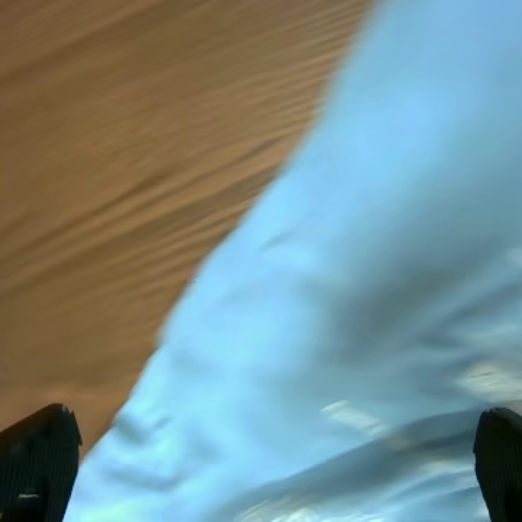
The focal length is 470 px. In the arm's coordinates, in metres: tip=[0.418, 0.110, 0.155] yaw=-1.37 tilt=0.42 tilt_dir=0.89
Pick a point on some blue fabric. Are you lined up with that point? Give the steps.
Blue fabric: pixel (480, 258)
Going straight down, the gripper lands at: (362, 293)
Gap right in the picture: about 0.058 m
Gap up in the picture: about 0.021 m
Picture right, in the arm's axes = (cos(yaw), sin(yaw)) = (cos(-1.37), sin(-1.37)) = (0.199, -0.980)
Picture up, in the arm's axes = (-sin(yaw), cos(yaw)) = (0.980, 0.199)
Move = gap right * picture right + gap up * picture up = 0.058 * (0.199, -0.980) + 0.021 * (0.980, 0.199) = (0.032, -0.053) m
Goal = tip + move = (0.418, 0.110) + (0.032, -0.053) = (0.450, 0.057) m
Distance to move = sqrt(0.032^2 + (-0.053)^2) = 0.062 m
Lined up (within 0.02 m)? 0.062 >= 0.02, so no
